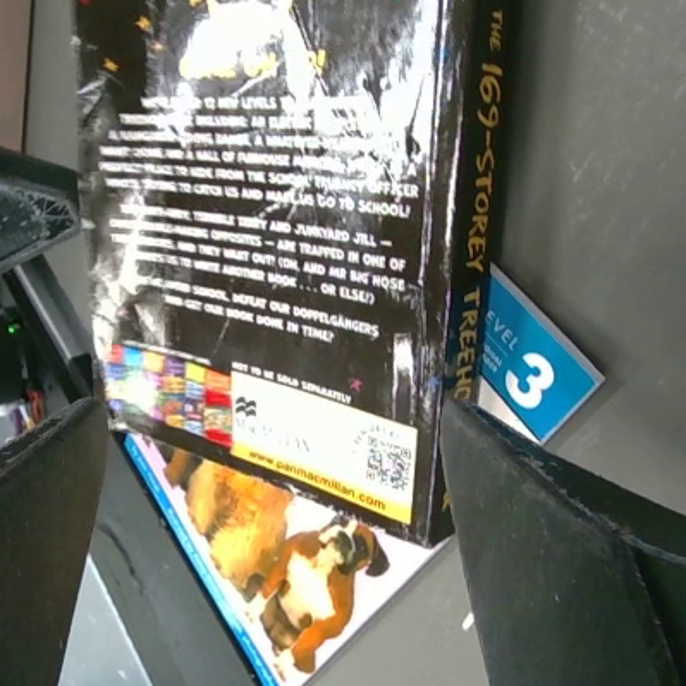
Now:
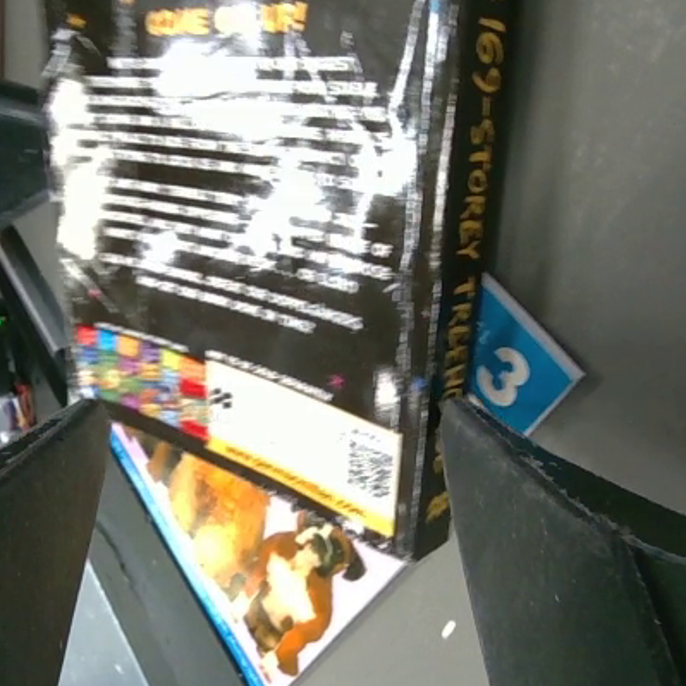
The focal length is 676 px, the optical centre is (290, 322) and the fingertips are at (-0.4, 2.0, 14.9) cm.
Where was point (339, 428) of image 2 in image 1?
[359, 427]
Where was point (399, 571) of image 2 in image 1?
[423, 565]
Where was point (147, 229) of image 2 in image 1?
[174, 252]
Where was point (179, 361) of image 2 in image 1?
[204, 374]
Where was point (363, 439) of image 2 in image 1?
[382, 435]
